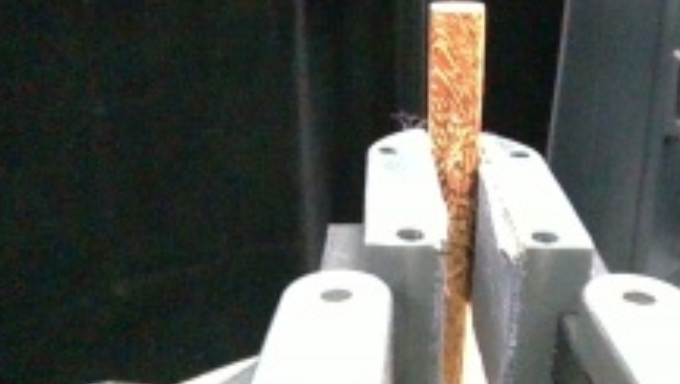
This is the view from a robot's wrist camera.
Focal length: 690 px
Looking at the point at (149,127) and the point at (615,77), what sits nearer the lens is the point at (149,127).
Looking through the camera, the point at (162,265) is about 1.24 meters away.
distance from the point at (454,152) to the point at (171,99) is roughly 1.13 meters
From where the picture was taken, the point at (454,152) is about 0.10 meters away.
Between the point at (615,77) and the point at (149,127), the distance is 0.97 meters.
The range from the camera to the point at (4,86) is 0.98 meters.
